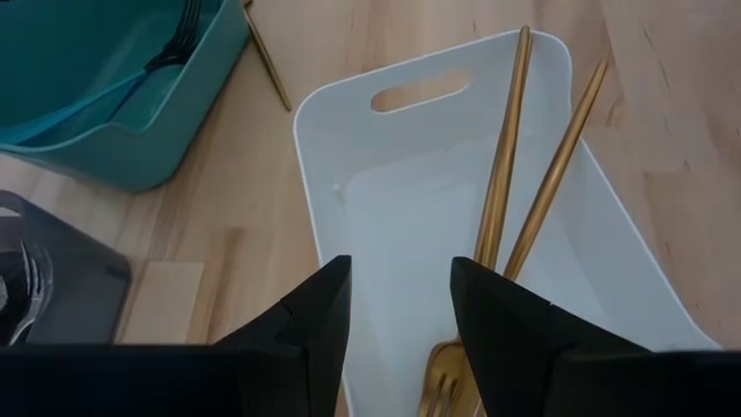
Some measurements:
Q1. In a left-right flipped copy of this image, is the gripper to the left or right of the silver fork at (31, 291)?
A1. left

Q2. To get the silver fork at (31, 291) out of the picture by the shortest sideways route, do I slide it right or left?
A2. left

